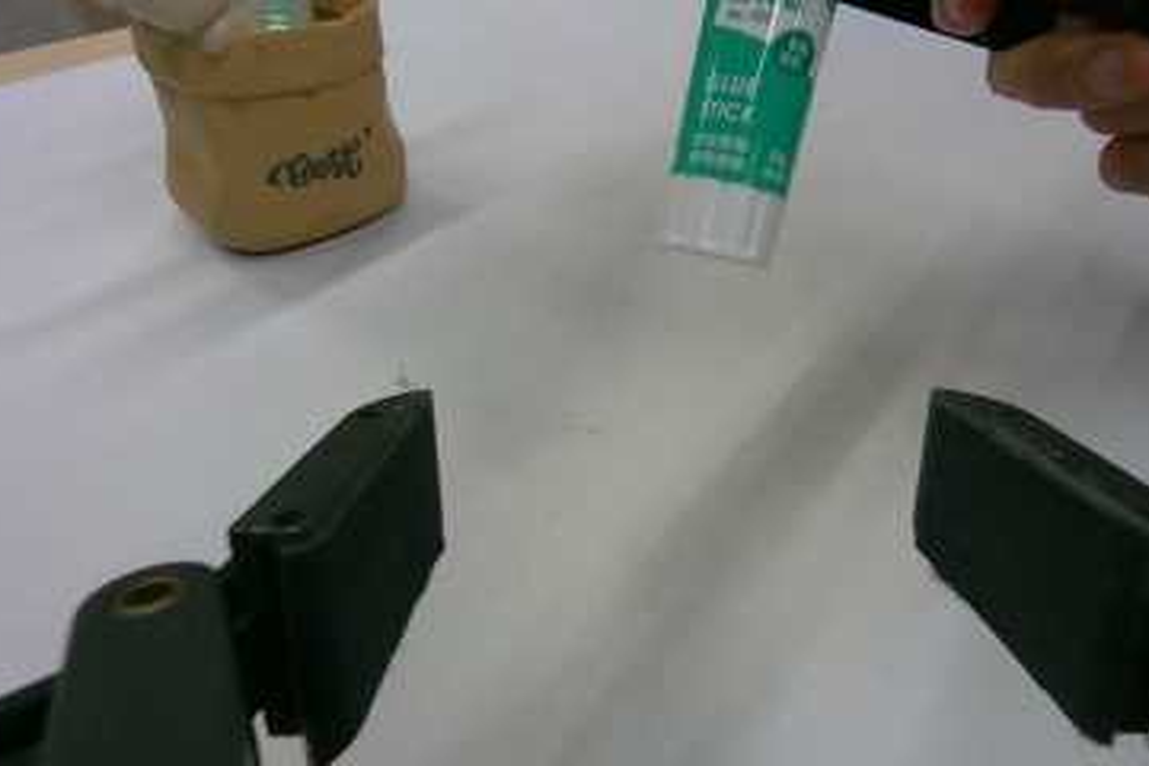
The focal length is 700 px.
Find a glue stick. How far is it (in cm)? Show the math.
Position in the image: (764, 36)
Edges: (687, 108), (799, 133)
Size in pixels = sqrt((799 - 687)^2 + (133 - 108)^2) = 115 px
Actual size: about 2.5 cm
Depth = focal length * actual size / size in pixels = 700 * 2.5 / 115 = 15.2 cm
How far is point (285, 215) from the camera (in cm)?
24.5
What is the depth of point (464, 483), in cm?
19.6
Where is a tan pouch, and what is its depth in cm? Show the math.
Position in the image: (285, 148)
Edges: (168, 146), (387, 104)
Size in pixels = sqrt((387 - 168)^2 + (146 - 104)^2) = 223 px
Actual size: about 7.4 cm
Depth = focal length * actual size / size in pixels = 700 * 7.4 / 223 = 23.2 cm
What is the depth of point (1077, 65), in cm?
16.3
